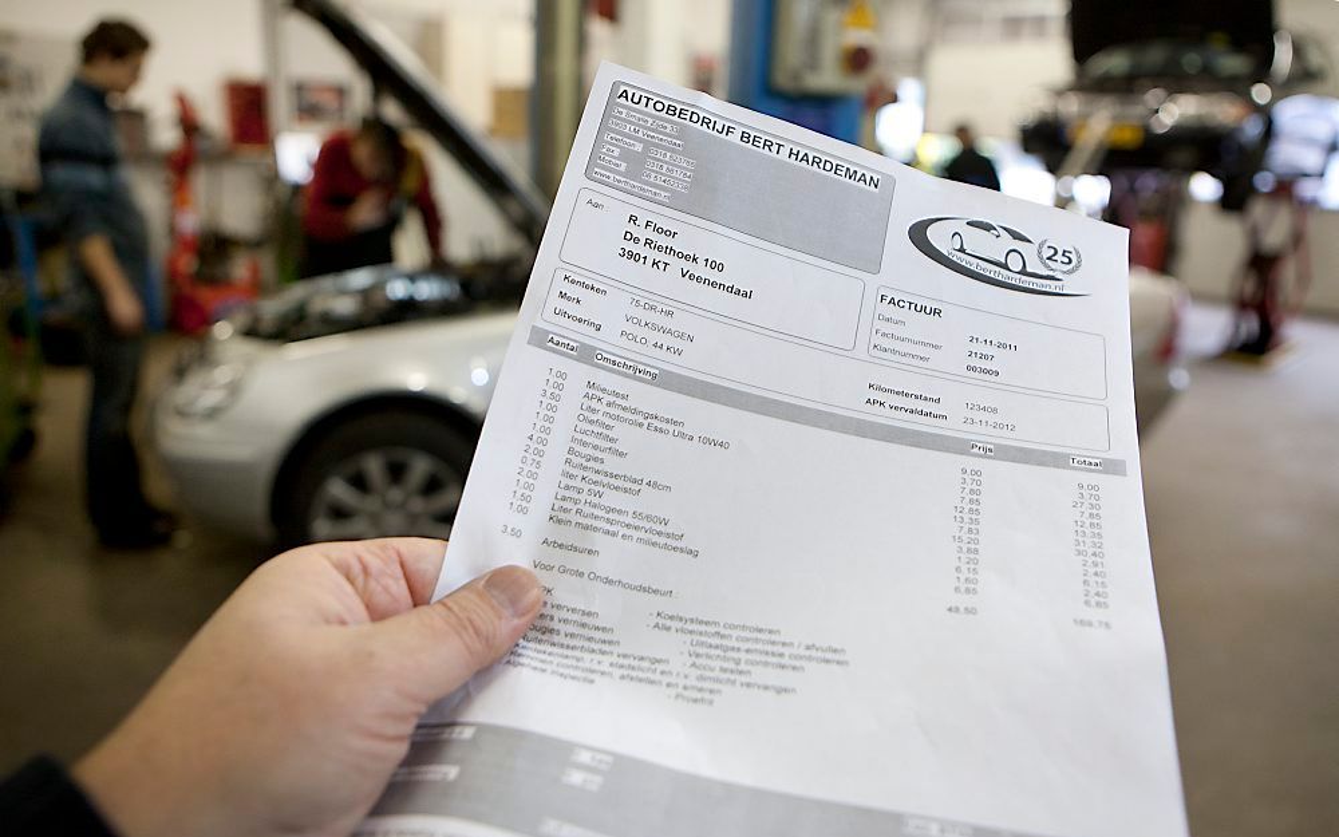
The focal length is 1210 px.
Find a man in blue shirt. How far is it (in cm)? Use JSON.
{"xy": [106, 273], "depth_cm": 419.3}
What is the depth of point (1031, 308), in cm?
173.6
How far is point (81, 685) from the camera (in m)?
3.677
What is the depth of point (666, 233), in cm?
169.9
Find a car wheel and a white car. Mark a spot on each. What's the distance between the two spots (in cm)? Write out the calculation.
Car wheel: at (378, 481), depth ≈ 391.9 cm
White car: at (402, 405), depth ≈ 392.1 cm
Offset across the image ≈ 25.8 cm
Depth offset = 392.1 − 391.9 = 0.2 cm
Total distance = √(offset across the image² + depth offset²) = √(25.8² + 0.2²) = 25.8 cm
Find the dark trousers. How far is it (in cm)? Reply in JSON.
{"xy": [114, 431], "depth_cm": 449.6}
